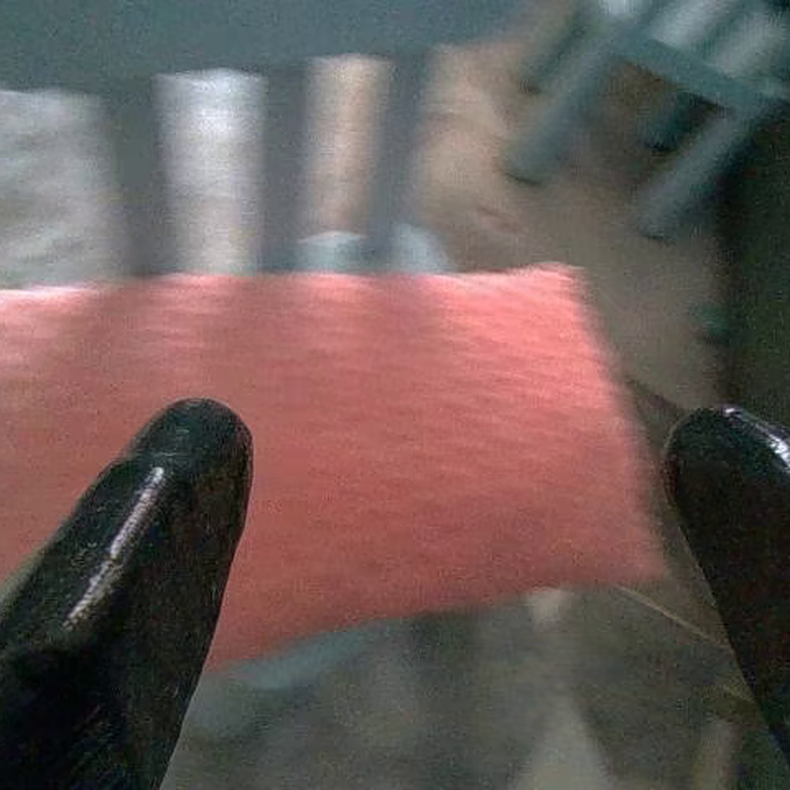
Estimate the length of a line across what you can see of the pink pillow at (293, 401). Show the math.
Actual size ≈ 21.1 cm
Edge pixels: (283, 276), (314, 631)
Apparent size = sqrt((314 - 283)^2 + (631 - 276)^2) = 356 px
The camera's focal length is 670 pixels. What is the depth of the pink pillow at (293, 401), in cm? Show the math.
Depth = focal length * actual size / apparent size = 670 * 21.1 / 356 = 39.7 cm
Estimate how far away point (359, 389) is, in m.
0.381
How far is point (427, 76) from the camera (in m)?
0.443
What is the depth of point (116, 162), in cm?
35.7
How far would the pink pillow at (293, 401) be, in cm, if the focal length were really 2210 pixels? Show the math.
Depth = focal length * actual size / apparent size = 2210 * 21.1 / 356 = 131.0 cm
